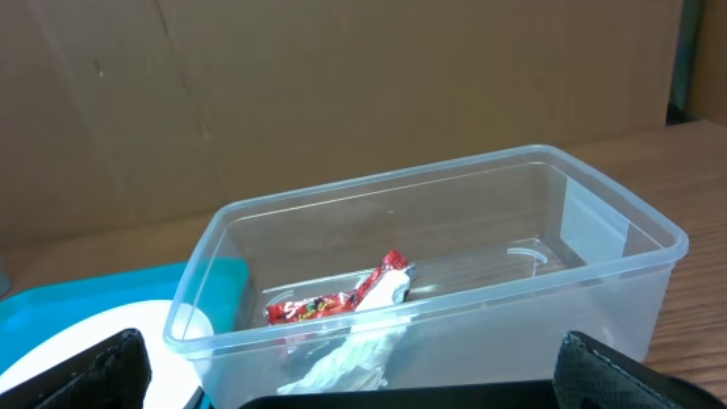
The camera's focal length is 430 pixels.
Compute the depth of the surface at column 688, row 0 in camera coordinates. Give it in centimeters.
57.3
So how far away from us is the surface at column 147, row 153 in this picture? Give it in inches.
22.9
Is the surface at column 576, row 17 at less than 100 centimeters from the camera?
yes
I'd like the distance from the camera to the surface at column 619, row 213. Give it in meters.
0.300
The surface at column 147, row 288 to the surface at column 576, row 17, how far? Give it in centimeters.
62.0
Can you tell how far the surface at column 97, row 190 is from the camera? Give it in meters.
0.600
